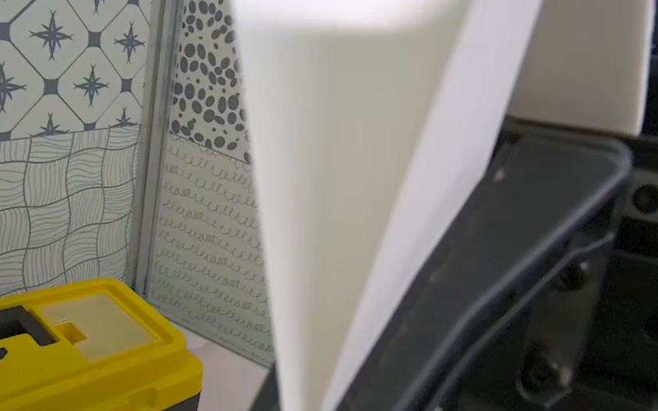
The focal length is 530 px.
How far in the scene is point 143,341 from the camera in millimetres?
492

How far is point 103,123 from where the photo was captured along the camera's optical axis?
78.8cm

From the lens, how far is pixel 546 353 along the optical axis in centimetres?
10.2

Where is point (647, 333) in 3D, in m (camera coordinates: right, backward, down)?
(0.069, -0.112, 0.026)

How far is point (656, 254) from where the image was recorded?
11.1 cm

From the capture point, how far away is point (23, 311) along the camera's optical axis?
486 millimetres

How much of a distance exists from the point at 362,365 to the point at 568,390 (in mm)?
57

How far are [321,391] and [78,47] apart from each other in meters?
0.755

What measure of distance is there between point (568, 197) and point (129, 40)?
0.811m

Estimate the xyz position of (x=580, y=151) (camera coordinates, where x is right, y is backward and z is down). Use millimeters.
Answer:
(46, -98, -9)

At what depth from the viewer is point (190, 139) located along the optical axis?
873mm

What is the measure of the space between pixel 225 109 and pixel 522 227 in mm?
792

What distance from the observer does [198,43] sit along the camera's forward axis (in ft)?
2.745

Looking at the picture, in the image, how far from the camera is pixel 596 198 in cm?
8.9

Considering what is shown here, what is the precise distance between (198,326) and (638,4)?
36.24 inches

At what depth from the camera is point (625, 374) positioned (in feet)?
0.374

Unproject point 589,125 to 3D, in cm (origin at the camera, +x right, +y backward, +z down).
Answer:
(5.8, -12.1, -1.6)
